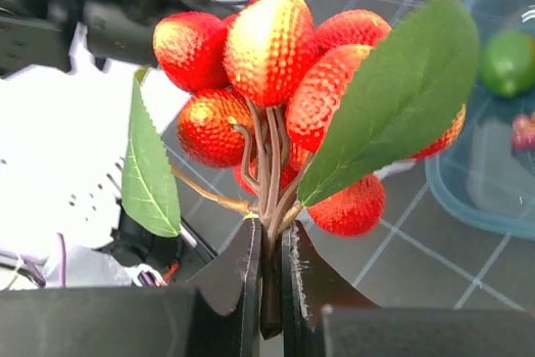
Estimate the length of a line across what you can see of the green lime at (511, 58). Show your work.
Real size ~ 8.0 cm
Edge pixels: (511, 29), (511, 97)
Size in the image = 97 - 29 = 68 px
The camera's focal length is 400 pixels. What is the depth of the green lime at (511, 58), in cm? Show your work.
Depth = focal length * real size / size in the image = 400 * 8.0 / 68 = 47.1 cm
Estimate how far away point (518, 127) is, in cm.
44.6
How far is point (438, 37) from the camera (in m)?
0.118
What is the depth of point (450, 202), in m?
0.399
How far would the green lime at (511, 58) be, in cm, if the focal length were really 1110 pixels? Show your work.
Depth = focal length * real size / size in the image = 1110 * 8.0 / 68 = 130.6 cm
